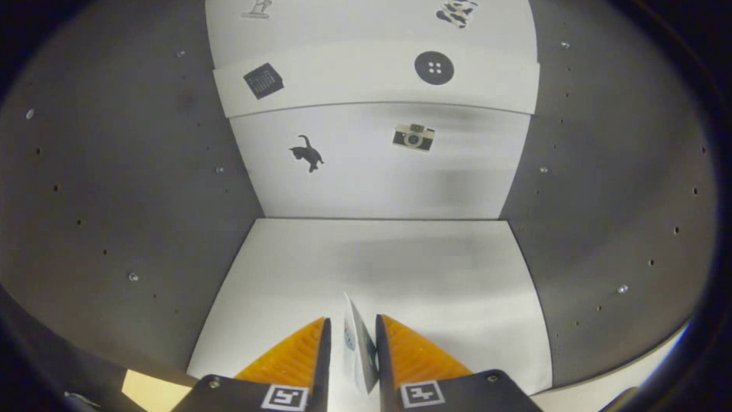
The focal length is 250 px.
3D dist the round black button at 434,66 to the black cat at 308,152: 16 cm
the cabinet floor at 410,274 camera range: 23 cm
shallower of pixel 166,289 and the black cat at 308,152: pixel 166,289
